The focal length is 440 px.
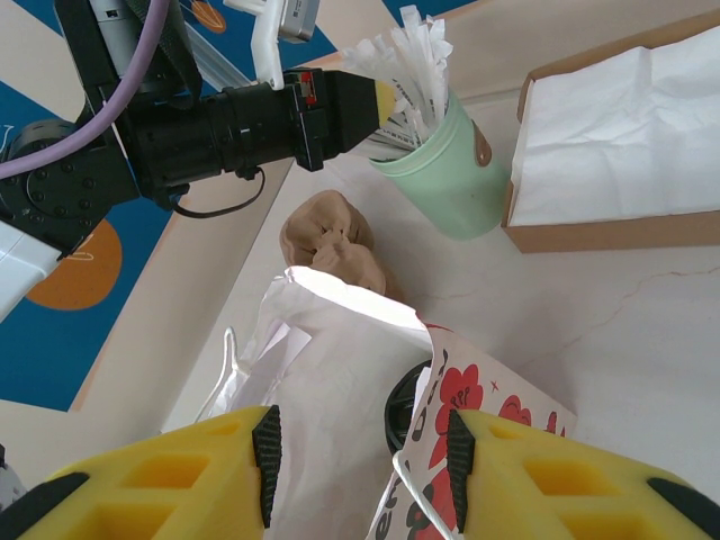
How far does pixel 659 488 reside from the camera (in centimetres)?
6.1

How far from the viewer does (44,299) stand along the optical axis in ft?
2.210

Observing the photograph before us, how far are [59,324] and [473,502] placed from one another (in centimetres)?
78.7

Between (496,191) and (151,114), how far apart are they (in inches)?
13.80

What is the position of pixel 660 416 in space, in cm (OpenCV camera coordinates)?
(23.3, 11.3, 33.7)

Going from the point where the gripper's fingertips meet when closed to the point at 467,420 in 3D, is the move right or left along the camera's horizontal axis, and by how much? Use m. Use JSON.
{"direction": "right", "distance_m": 0.019}

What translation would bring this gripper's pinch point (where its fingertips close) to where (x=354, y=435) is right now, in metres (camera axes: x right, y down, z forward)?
(-0.004, 0.098, 0.256)

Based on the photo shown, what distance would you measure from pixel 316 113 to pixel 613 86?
323 mm

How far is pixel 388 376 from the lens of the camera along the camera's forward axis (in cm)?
35.1

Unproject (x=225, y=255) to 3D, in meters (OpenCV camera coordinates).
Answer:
(-0.266, -0.028, 0.888)

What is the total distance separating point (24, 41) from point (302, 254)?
50.8 cm

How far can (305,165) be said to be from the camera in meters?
0.324

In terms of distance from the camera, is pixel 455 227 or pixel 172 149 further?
pixel 455 227

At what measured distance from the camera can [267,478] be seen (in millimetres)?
85

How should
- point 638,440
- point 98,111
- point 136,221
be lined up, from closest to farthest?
point 98,111, point 638,440, point 136,221

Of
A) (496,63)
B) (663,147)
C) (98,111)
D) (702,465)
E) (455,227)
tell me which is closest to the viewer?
(98,111)

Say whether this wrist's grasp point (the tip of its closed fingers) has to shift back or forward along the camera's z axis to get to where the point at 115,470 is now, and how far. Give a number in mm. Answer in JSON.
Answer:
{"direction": "back", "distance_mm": 29}

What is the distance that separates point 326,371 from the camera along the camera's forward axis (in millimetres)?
323

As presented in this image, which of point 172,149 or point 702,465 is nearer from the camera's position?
point 172,149

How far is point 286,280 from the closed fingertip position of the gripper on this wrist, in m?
0.184

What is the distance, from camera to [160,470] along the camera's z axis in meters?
0.071

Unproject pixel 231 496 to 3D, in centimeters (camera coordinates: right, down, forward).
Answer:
(-1.8, 3.3, 6.4)

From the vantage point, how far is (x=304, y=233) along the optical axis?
59.8cm

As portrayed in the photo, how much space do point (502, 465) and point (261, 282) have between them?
0.715 metres

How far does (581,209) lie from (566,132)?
10.1 cm

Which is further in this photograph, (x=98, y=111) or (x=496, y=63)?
(x=496, y=63)

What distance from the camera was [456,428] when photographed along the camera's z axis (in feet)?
0.288
